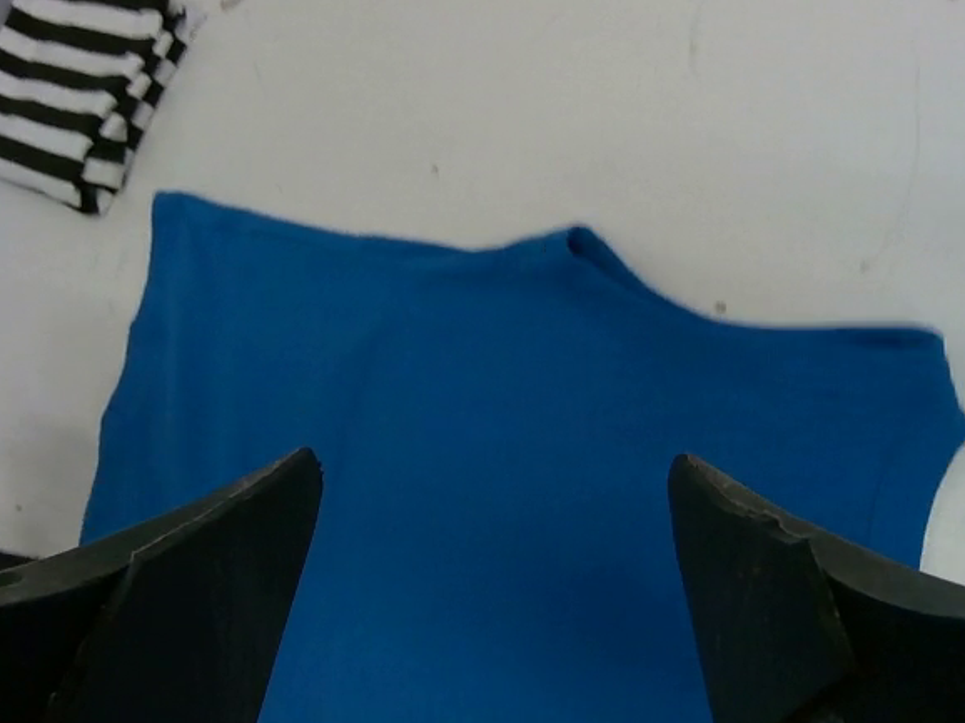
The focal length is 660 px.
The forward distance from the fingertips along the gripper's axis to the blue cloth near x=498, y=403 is 15.7 cm.
